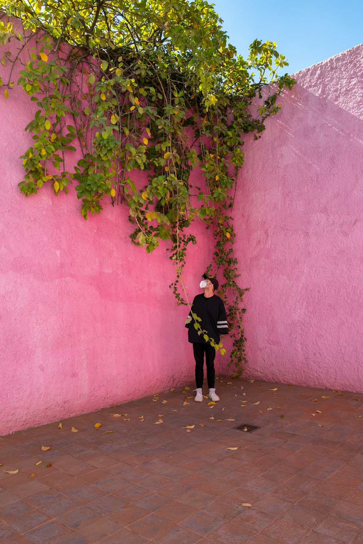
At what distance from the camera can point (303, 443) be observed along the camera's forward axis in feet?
11.7

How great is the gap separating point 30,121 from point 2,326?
206 cm

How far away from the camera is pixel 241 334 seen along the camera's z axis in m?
5.98

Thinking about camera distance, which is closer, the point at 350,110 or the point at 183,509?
the point at 183,509

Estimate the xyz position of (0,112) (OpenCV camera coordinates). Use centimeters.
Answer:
(-175, -154, 399)

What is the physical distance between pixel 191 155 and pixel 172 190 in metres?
0.52

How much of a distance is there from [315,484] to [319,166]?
12.6 feet

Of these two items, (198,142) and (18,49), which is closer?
(18,49)

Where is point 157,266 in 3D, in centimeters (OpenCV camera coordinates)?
(-31, -7, 544)

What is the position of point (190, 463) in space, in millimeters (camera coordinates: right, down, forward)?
(74, 1511, 3261)

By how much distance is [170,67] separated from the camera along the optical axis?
520cm

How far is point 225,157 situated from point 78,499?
4959 mm

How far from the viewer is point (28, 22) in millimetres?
3897

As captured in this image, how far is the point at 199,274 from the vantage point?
20.1 feet

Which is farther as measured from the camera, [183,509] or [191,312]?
[191,312]

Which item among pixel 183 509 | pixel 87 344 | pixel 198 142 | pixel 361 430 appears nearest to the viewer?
pixel 183 509

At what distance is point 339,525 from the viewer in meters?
2.33

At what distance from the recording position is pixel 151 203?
534 centimetres

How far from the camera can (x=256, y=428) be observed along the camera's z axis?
13.2 ft

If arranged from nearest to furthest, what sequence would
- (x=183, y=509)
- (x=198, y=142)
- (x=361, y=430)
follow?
1. (x=183, y=509)
2. (x=361, y=430)
3. (x=198, y=142)

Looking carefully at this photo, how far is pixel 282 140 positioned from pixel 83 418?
14.3 ft

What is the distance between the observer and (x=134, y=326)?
16.8 feet

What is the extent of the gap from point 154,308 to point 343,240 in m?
2.51
